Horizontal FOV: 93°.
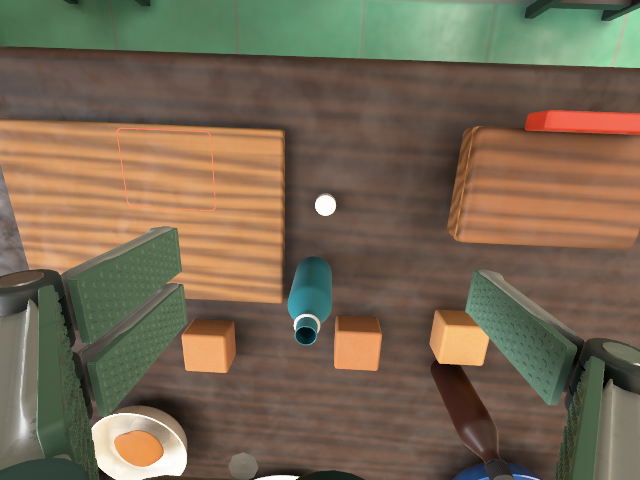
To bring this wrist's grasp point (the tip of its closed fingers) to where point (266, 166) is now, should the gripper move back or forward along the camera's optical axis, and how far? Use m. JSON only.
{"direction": "forward", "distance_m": 0.238}

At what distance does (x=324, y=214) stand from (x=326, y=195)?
27mm

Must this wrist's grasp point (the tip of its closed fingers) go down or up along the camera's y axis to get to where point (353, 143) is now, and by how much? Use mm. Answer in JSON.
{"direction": "up", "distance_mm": 160}

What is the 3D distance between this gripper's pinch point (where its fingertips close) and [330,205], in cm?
26.6

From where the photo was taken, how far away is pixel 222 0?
3.475 feet

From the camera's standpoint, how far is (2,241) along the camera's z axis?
1.581 ft

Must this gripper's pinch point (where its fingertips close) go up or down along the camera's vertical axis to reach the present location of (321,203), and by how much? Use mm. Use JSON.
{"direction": "up", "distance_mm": 77}

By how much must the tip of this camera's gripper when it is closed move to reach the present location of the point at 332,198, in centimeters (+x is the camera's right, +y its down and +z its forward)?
(1.5, -8.4, 25.2)

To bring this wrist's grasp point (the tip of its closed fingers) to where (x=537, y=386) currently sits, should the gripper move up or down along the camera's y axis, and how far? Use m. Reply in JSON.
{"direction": "down", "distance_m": 0.032}

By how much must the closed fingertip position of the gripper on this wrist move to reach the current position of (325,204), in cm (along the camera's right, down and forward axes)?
(0.5, -7.6, 25.5)

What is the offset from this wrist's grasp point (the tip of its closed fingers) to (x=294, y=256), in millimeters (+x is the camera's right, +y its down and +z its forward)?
(-43, 1, 300)

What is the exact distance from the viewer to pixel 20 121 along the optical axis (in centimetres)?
40.5

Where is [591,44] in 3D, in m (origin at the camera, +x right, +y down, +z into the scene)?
(0.957, -0.689, 1.064)

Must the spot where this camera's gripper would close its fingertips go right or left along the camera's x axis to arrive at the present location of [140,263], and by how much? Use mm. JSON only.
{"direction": "left", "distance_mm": 83}

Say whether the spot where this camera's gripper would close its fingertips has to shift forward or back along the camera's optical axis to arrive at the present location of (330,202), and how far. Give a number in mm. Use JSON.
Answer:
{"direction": "forward", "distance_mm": 254}

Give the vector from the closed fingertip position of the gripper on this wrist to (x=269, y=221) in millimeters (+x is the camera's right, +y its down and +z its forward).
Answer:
(-76, -52, 261)

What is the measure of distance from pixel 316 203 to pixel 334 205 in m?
0.026

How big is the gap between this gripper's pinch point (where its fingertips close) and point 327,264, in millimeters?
290

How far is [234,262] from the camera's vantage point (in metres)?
0.456

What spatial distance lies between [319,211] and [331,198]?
2.5 cm
